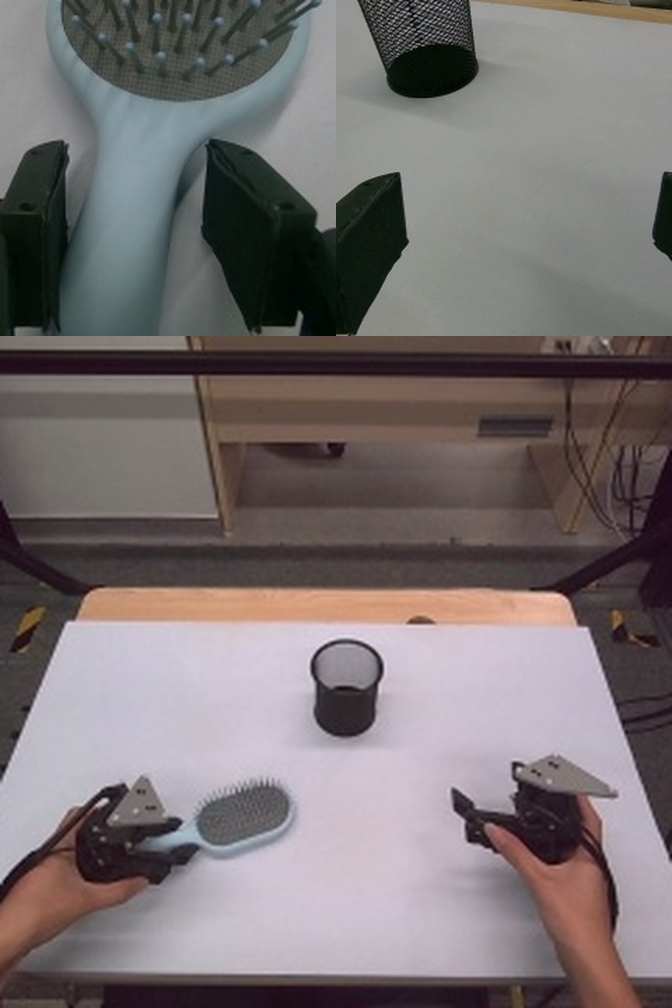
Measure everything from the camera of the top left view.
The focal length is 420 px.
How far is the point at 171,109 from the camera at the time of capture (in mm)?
94

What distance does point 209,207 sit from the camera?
0.094 m

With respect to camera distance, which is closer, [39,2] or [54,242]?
[54,242]

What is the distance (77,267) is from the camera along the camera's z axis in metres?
0.081

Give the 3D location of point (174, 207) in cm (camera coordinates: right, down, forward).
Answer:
(0.1, 0.9, 10.0)

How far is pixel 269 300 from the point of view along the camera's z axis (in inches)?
3.04

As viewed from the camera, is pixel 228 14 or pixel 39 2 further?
pixel 39 2

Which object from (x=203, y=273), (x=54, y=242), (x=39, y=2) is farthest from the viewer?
(x=39, y=2)

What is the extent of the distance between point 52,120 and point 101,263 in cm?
5.4

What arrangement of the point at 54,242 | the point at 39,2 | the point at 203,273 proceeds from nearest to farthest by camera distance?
the point at 54,242
the point at 203,273
the point at 39,2

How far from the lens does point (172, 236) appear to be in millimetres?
112

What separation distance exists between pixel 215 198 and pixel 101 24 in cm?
4.5

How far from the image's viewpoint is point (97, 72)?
93 millimetres

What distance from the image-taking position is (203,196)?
0.316 feet

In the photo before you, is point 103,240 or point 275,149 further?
point 275,149

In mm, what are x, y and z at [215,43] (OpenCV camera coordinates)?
(10, -27, 92)

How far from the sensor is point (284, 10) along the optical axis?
0.094 m

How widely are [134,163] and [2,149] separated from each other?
1.87 inches

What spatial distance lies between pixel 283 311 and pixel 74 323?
3.7 cm

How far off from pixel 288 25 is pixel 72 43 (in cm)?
4.7

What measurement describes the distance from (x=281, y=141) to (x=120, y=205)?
0.058 meters

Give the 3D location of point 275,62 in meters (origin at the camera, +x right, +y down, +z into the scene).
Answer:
(0.023, -0.023, 0.097)

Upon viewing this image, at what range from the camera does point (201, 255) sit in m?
0.113
